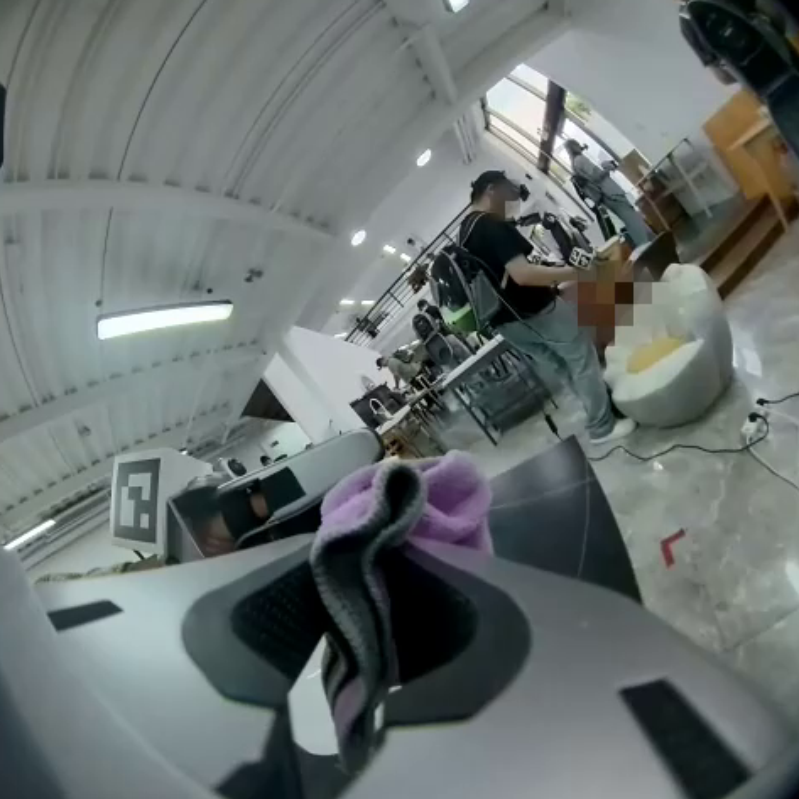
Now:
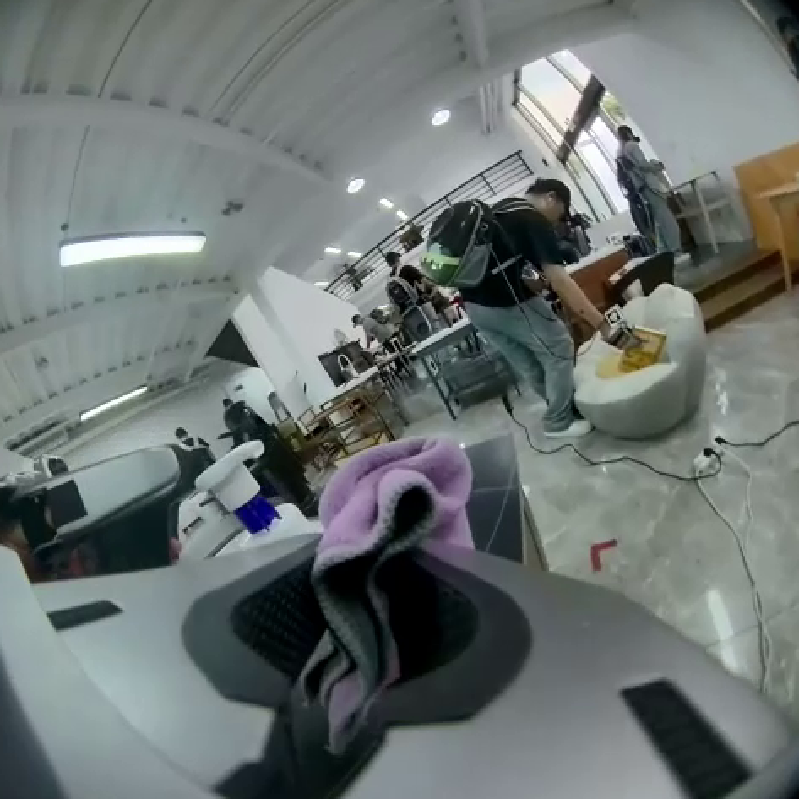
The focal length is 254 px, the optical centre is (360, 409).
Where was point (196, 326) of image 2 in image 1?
[230, 389]
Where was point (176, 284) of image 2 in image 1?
[208, 351]
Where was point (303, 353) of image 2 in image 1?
[334, 403]
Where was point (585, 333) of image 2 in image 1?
[608, 333]
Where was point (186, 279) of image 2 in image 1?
[217, 345]
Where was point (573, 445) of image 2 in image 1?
[622, 445]
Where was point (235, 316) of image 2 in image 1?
[266, 376]
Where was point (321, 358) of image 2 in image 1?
[353, 405]
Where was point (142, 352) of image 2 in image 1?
[181, 417]
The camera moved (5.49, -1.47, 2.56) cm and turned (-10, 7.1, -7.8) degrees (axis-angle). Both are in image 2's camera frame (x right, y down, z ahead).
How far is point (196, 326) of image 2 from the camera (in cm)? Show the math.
Match in image 1: (230, 389)
Lens distortion: too large to triangulate
Estimated depth ≈ 371.9 cm
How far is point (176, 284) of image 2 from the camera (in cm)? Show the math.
Match in image 1: (208, 351)
Lens distortion: too large to triangulate
Estimated depth ≈ 251.1 cm
